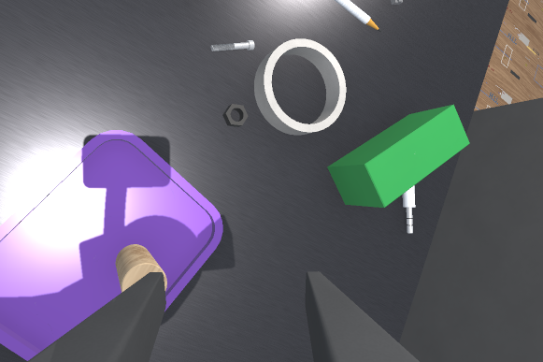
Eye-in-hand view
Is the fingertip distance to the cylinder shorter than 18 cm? Yes
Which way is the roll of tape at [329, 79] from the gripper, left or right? Right
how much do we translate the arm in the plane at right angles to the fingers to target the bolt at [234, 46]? Left by 1.4 cm / up by 9.6 cm
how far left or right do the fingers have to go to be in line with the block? Right by 14.3 cm
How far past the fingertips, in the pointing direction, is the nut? 21.9 cm
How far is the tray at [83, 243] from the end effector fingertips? 19.3 cm
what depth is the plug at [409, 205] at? 42.4 cm
